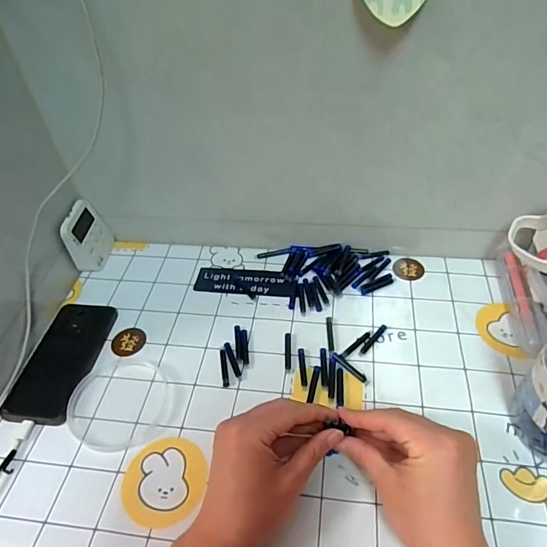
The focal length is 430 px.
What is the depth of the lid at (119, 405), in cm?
45.9
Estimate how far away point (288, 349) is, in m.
0.495
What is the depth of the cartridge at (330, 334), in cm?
50.9
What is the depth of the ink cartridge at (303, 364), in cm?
47.9
